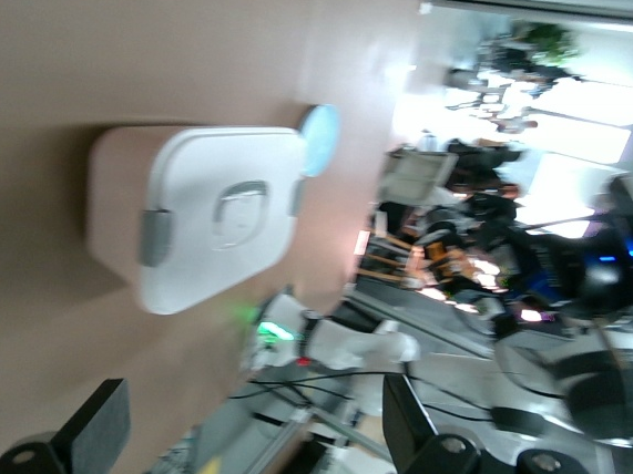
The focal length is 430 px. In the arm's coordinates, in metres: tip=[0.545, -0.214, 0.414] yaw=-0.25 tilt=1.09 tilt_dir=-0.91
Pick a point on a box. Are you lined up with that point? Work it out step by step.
Box: pixel (211, 214)
Where the gripper would land if lowered straight down: left of the picture
Gap right in the picture ≈ 0.241 m
Gap up in the picture ≈ -0.174 m
Picture right, in the arm's axes = (cos(yaw), sin(yaw)) = (cos(-0.25), sin(-0.25)) = (0.969, -0.247)
Picture up, in the arm's axes = (-sin(yaw), cos(yaw)) = (0.247, 0.969)
Move = gap right × picture right + gap up × picture up = 0.241 × (0.969, -0.247) + (-0.174) × (0.247, 0.969) = (0.191, -0.228) m
Target = tip + move = (0.545, -0.214) + (0.191, -0.228) = (0.736, -0.442) m
Distance to move = √(0.191² + (-0.228)²) = 0.297 m
Lined up (within 0.02 m)? 0.297 ≥ 0.02, so no
